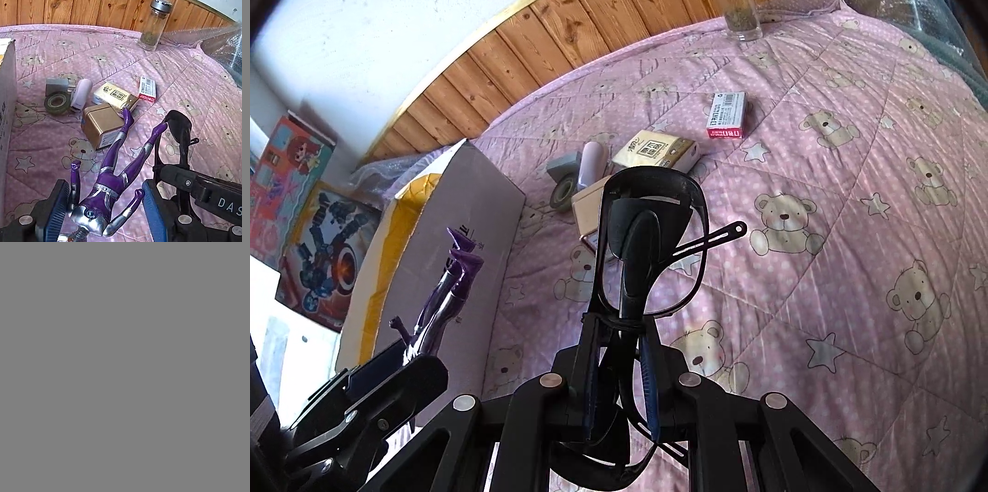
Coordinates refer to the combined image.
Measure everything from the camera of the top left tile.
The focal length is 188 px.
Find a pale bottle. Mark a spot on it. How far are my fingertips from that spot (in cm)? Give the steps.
Where the fingertips would meet: pixel (104, 184), depth ~ 13.1 cm
Pale bottle: pixel (82, 93), depth ~ 31.7 cm
Ahead = object depth - fingertip depth = 31.7 - 13.1 = 18.6 cm
Right of the fingertips ~ -3.9 cm
Down from the fingertips ~ -10.8 cm
Distance = sqrt(ahead**2 + right**2 + down**2) = sqrt(18.6**2 + (-3.9)**2 + (-10.8)**2) = 21.9 cm
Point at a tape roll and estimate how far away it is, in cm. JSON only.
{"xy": [58, 103], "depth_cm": 32.3}
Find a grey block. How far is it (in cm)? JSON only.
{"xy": [56, 85], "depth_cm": 32.8}
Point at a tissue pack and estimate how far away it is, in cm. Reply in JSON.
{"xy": [114, 94], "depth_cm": 34.3}
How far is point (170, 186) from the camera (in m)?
0.272
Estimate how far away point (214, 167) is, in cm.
31.7
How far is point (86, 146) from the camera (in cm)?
29.0
